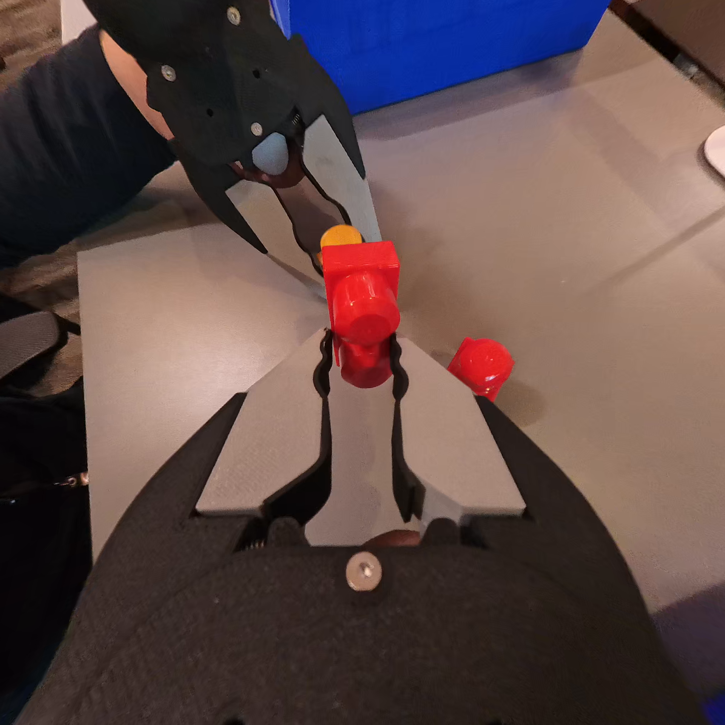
Between the spot at pixel <350, 190> and the spot at pixel <429, 155>, the one that comes first in depth is the spot at pixel <350, 190>.
The distance of the spot at pixel <362, 25> from the spot at pixel <350, 190> is about 15.6 cm.
The distance between the camera and the spot at pixel <190, 312> comes out to 25.9 cm.
The difference in camera distance, the spot at pixel <338, 500> minus the spot at pixel <567, 519>, is 14.0 cm.
Of the spot at pixel <305, 488> and the spot at pixel <362, 25>, the shallower in depth is the spot at pixel <305, 488>.
